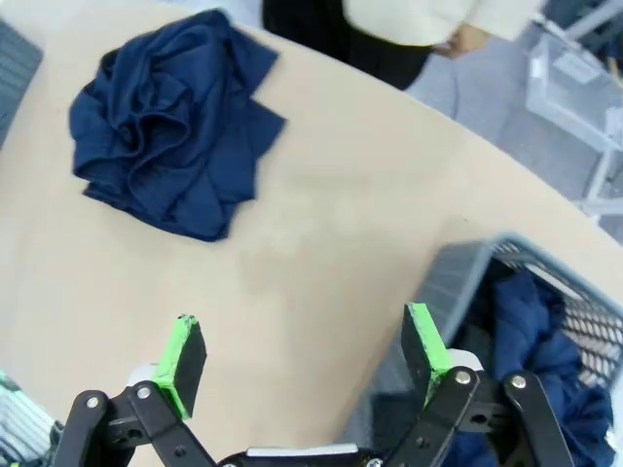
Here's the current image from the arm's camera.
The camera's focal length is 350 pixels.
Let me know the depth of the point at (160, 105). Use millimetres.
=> 316 millimetres
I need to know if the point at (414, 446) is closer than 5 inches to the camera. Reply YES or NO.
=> YES
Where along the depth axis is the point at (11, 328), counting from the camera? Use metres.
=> 0.377 metres
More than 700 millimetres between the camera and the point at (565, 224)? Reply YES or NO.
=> NO
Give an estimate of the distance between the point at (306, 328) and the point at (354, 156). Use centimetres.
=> 19.0 centimetres
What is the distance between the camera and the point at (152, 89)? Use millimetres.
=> 316 millimetres
